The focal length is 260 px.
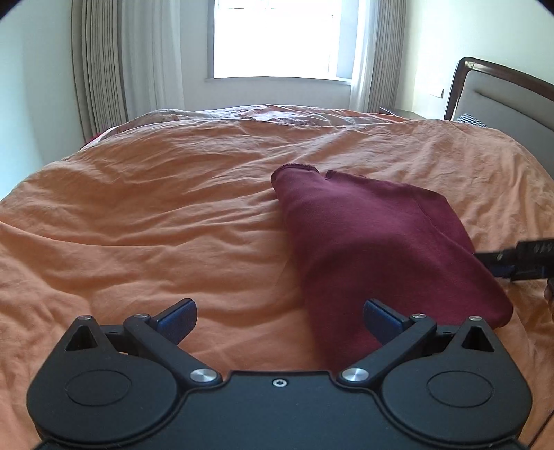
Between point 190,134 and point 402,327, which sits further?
point 190,134

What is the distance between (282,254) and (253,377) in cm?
21.5

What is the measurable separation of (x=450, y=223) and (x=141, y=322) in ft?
1.148

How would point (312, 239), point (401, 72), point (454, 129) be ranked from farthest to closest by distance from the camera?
1. point (401, 72)
2. point (454, 129)
3. point (312, 239)

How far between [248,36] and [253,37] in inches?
1.94

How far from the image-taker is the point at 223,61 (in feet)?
6.764

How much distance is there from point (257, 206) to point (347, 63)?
2910 mm

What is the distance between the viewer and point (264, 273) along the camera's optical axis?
25.5 centimetres

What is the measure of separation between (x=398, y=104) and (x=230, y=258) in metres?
2.709

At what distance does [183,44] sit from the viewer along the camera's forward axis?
1.727 meters

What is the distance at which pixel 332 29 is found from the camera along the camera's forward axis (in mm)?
2131

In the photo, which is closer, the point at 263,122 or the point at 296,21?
the point at 263,122

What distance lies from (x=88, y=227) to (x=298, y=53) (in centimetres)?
280.2

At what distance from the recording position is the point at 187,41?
5.627 ft

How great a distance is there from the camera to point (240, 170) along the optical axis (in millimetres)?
397

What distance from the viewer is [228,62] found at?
208.9cm

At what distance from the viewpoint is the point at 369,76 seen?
79.82 inches

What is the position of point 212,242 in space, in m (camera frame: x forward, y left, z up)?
(0.284, 0.076, -0.002)

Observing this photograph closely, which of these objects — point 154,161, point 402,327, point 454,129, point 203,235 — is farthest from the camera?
point 454,129

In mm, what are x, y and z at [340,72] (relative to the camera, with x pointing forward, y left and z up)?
(2462, -691, 1922)

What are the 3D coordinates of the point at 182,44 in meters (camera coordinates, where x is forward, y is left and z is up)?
(1.721, 0.887, 1.782)

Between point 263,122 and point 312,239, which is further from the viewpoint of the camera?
point 263,122

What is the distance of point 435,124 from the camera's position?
2.045ft
